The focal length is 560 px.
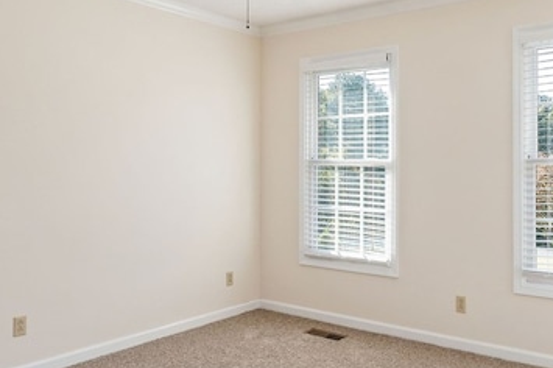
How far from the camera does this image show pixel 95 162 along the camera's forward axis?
155 inches

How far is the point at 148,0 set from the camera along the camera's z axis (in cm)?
419

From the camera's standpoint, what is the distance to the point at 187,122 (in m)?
4.51

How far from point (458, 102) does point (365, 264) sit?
147 cm

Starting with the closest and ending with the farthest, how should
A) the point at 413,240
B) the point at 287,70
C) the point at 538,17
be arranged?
the point at 538,17 < the point at 413,240 < the point at 287,70

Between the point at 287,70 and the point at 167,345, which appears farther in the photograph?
the point at 287,70

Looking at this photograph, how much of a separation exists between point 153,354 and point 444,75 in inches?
111

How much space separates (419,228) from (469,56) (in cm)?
129

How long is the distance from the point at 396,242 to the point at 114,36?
99.4 inches

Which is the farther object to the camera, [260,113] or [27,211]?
[260,113]

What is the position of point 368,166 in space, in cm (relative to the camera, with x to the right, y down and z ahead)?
(74, -14, 439)

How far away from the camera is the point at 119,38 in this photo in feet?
13.3

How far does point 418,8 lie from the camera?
4019 mm

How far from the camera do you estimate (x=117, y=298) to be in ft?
13.4

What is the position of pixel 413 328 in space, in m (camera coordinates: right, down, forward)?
(1.03, 1.08, 4.10)

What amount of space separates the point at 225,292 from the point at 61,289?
4.74 feet

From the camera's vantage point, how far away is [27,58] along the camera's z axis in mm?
3579

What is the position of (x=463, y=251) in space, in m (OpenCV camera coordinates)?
(1.33, 0.48, 3.82)

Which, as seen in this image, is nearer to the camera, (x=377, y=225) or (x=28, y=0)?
(x=28, y=0)

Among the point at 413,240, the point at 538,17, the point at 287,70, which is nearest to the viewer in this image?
the point at 538,17

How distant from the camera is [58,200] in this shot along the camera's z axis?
12.3 ft

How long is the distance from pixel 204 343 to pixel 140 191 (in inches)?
47.5

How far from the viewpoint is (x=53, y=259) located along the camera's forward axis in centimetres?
373
